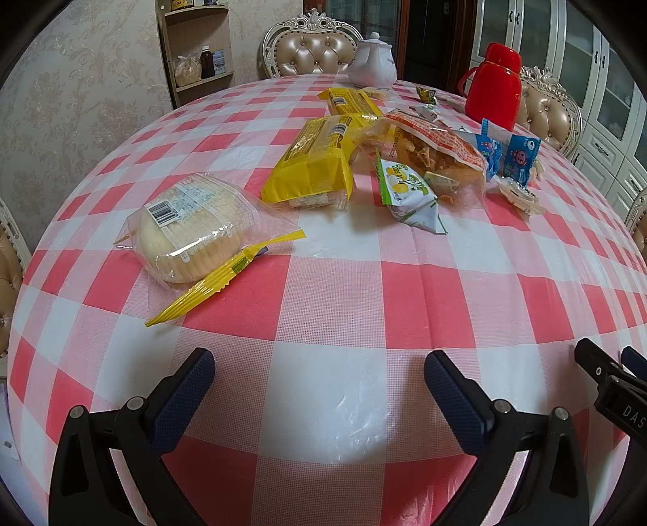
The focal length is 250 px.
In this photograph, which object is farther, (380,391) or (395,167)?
(395,167)

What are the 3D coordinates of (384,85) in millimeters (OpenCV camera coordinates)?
(159, -476, 459)

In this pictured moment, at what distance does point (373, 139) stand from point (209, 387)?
20.9cm

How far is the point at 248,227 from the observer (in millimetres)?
127

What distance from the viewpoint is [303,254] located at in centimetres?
15.5

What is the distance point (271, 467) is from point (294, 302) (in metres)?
0.086

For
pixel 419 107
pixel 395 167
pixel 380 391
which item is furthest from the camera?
pixel 419 107

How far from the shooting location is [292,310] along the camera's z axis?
13.2 centimetres

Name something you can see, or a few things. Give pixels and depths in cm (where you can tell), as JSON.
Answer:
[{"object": "shelf", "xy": [198, 48]}, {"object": "white teapot", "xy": [372, 60]}, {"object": "red thermos", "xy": [493, 84]}, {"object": "green-and-white packet", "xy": [409, 192], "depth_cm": 14.6}, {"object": "yellow pack", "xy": [316, 161], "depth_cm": 15.1}]

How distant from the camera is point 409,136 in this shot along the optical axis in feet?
0.549

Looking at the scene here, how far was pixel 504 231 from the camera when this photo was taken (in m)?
0.174

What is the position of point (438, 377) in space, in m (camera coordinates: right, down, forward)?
(0.050, 0.042, 0.091)

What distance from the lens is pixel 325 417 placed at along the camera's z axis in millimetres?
99

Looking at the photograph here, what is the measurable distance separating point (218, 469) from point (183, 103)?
3.650ft

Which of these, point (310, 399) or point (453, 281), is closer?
point (310, 399)

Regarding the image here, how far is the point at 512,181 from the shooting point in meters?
0.202

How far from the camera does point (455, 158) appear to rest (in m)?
0.156
